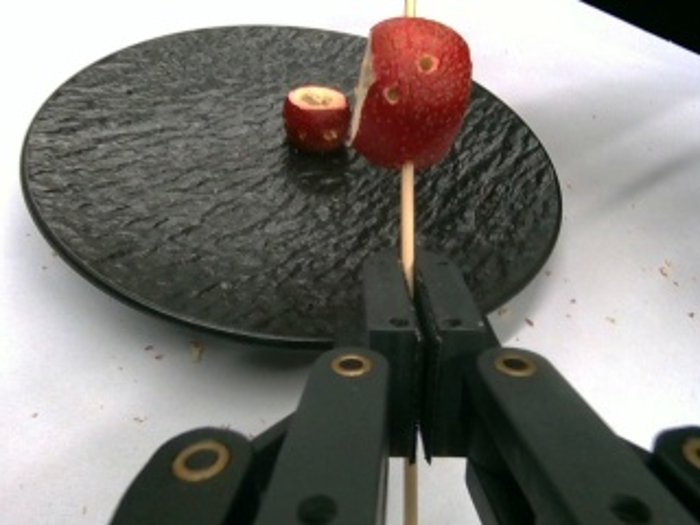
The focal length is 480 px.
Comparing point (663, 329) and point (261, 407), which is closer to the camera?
point (261, 407)

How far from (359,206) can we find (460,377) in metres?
0.119

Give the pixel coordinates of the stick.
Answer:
(407, 215)

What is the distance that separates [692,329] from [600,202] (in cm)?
7.5

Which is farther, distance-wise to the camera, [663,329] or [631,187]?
[631,187]

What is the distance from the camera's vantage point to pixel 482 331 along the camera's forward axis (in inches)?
3.02

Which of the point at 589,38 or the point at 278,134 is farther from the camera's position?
the point at 589,38

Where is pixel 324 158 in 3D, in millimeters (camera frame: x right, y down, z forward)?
(-11, -46, 208)

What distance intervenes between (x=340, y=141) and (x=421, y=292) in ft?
0.427

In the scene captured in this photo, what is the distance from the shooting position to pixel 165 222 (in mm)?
161

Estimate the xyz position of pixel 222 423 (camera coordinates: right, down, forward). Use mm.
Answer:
(-35, 45, 131)

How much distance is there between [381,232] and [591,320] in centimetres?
8.5

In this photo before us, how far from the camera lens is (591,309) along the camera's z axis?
180 millimetres

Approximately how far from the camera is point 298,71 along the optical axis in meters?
0.247

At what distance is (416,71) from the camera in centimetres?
9.4

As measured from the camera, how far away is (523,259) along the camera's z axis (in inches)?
6.40

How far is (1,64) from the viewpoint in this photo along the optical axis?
0.240 metres

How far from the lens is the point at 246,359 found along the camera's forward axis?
146mm
